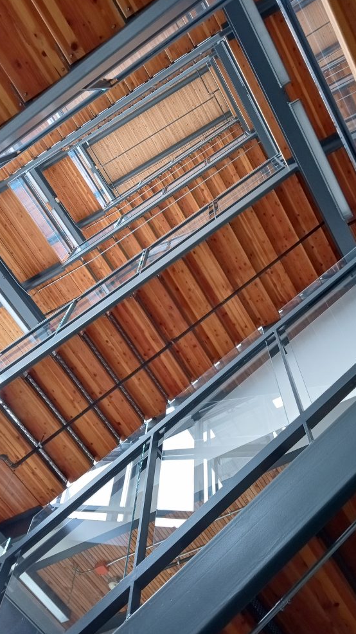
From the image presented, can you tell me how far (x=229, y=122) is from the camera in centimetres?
1362

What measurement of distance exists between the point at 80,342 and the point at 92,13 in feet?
14.8

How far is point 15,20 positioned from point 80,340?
4.43 metres

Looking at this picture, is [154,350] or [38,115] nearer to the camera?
[38,115]

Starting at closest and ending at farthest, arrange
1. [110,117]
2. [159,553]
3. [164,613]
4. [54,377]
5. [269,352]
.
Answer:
[164,613], [159,553], [269,352], [54,377], [110,117]

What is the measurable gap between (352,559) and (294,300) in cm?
421

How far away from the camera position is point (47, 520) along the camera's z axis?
16.8 ft

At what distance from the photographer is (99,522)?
457 centimetres

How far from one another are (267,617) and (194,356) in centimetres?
602

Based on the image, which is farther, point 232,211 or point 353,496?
point 232,211

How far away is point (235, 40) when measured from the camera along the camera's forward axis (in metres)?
9.38

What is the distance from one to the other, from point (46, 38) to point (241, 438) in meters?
3.29

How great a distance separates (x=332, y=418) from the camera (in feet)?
11.7

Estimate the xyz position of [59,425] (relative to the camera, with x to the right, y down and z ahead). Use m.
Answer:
(-1.68, 1.53, 8.01)

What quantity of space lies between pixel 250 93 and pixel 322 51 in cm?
497

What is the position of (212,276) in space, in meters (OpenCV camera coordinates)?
(0.52, -0.61, 8.55)

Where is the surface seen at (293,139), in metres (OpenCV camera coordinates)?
(1.75, -2.67, 8.62)

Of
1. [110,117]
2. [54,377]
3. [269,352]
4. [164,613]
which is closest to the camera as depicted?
[164,613]

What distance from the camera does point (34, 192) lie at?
12269 millimetres

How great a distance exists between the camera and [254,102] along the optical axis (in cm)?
1014

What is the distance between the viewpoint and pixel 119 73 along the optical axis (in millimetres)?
5180

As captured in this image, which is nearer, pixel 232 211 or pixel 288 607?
pixel 288 607

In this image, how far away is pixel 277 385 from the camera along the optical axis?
4.57m
